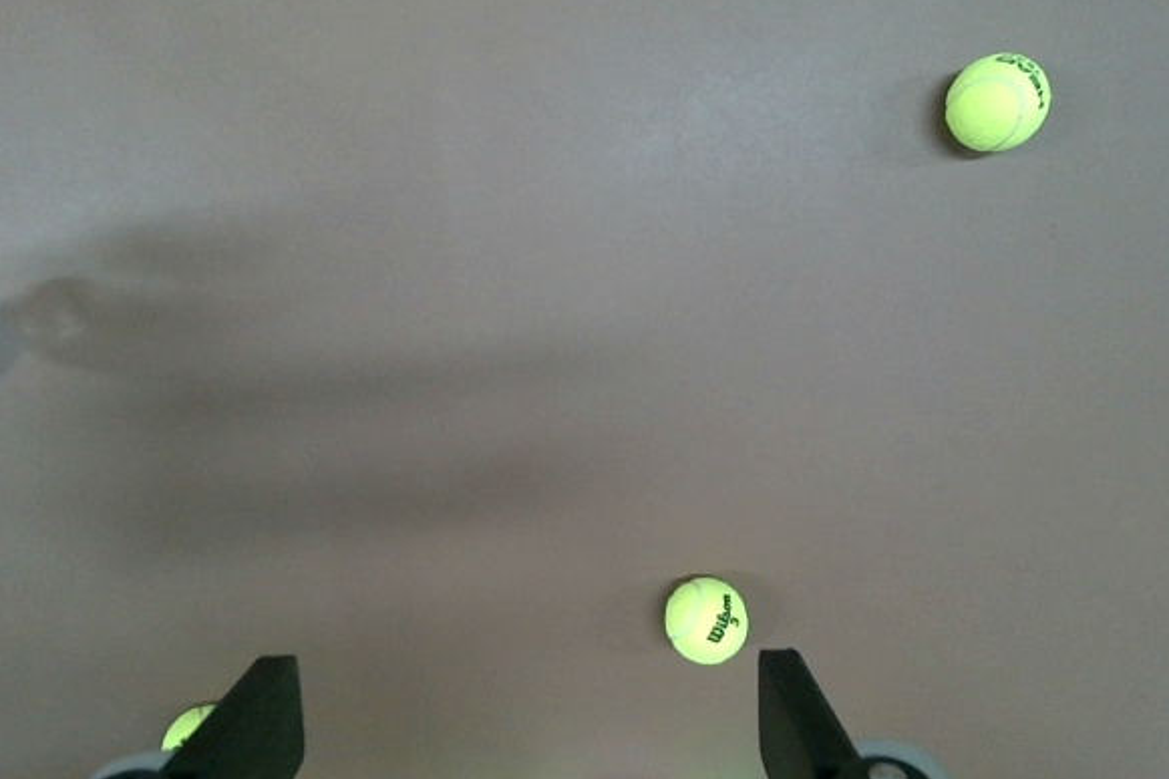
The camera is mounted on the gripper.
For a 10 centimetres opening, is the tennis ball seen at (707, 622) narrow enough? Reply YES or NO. YES
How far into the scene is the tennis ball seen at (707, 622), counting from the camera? 63.0 centimetres
